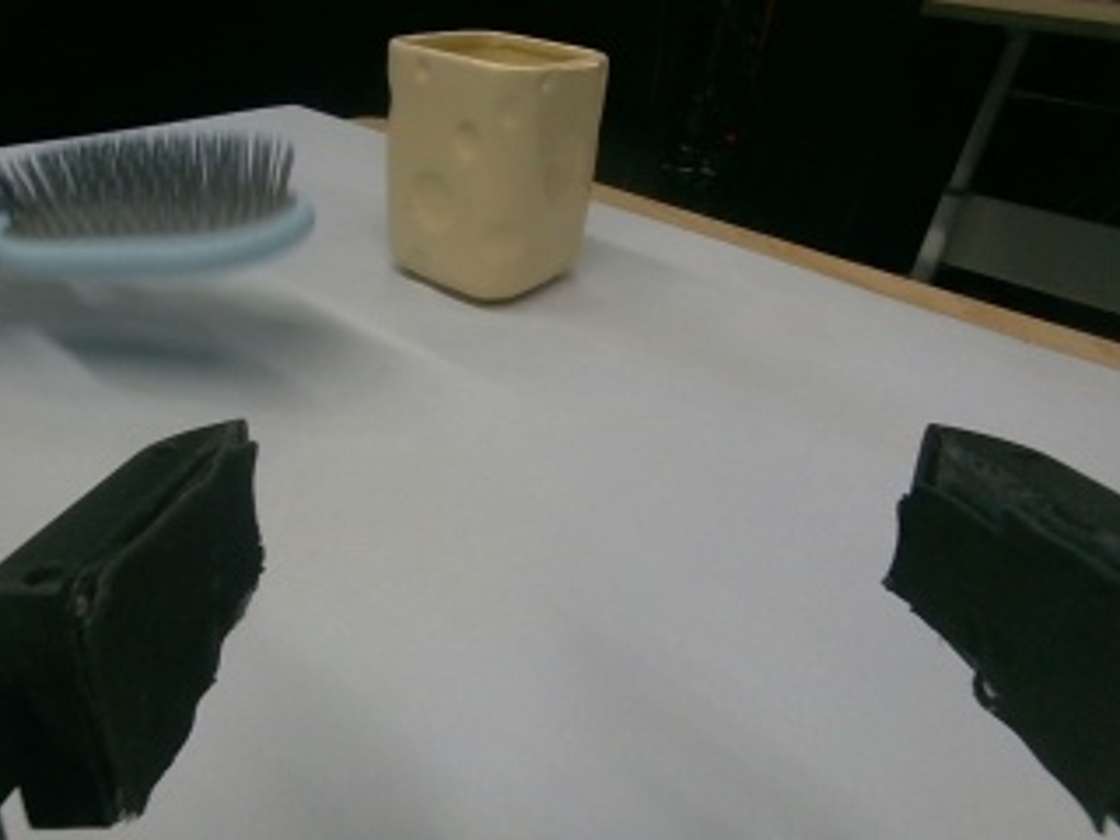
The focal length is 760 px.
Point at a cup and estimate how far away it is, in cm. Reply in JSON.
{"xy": [498, 96], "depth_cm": 31.6}
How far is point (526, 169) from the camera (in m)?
0.337
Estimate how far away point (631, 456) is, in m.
0.280
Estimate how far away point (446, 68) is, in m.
0.322
